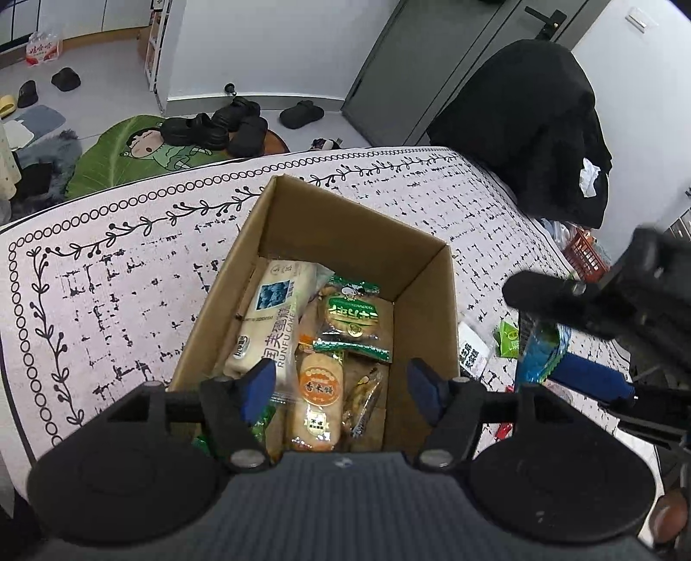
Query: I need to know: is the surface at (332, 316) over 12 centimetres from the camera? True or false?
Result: True
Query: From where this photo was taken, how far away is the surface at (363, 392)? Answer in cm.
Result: 23.2 centimetres
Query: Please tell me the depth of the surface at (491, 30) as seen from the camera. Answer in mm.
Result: 819 millimetres
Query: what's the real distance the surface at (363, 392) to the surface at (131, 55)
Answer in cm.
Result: 208.7 centimetres
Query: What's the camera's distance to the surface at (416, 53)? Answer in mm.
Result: 1098 millimetres
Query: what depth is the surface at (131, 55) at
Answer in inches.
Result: 45.7 inches
